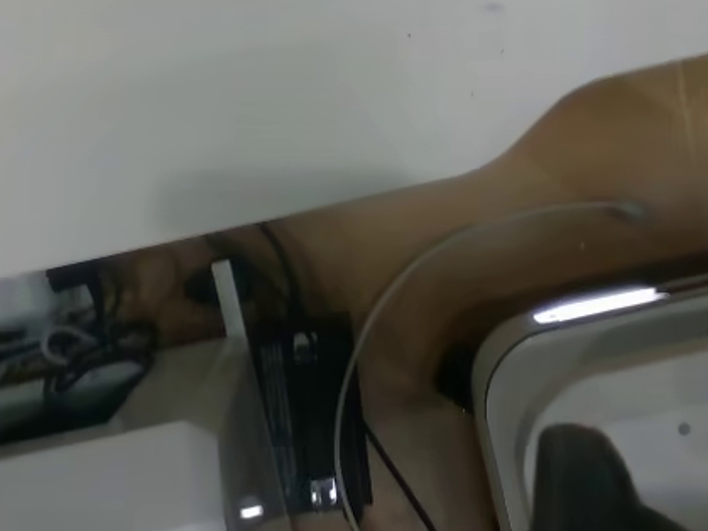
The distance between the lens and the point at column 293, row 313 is 1.27m.
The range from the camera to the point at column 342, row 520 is 1.27m.
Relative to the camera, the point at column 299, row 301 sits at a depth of 1.27m.
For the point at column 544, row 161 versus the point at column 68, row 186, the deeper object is the point at column 544, row 161.
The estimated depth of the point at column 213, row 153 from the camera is 0.40m.
